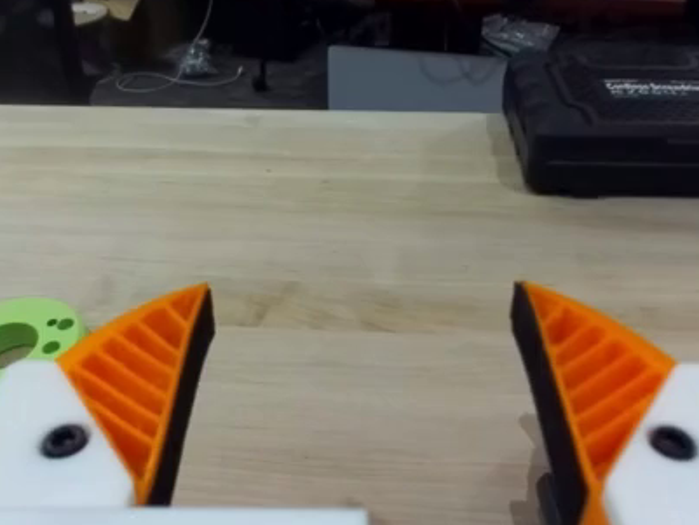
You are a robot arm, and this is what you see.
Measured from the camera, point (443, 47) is 59 inches away.
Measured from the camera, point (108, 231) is 19 inches away.
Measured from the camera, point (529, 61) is 23 inches away.
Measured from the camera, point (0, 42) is 44 inches away.
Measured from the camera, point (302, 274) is 18 inches away.
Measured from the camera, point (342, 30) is 125 inches away.
